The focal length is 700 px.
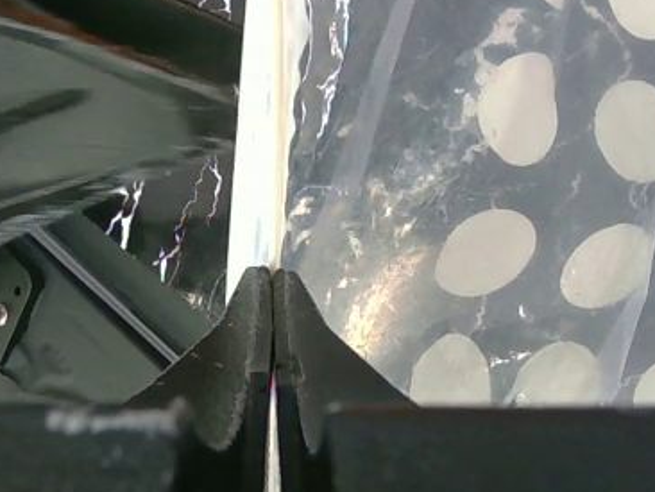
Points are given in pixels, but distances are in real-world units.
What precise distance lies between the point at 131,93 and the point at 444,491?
12.9cm

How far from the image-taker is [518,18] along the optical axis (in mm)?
291

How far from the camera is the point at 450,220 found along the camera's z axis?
30.3 cm

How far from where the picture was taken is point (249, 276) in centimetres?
13.7

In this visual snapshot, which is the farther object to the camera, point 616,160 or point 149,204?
point 149,204

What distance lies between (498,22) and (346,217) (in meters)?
0.11

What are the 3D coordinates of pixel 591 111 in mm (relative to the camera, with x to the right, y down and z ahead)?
(104, -53, 280)

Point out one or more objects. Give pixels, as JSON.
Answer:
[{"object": "zipper", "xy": [253, 63]}]

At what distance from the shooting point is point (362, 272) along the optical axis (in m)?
0.32

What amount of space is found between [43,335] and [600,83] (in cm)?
33.7

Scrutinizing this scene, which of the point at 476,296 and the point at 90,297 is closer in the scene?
the point at 476,296

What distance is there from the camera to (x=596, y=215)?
10.98 inches

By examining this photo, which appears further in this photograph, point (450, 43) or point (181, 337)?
point (181, 337)

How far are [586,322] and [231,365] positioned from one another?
0.711ft

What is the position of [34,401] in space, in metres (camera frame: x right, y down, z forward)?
(-0.178, 0.094, 0.421)

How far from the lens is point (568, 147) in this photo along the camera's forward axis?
0.28 metres

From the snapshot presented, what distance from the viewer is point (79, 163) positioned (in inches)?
5.98

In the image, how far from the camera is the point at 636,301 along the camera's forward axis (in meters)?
0.27
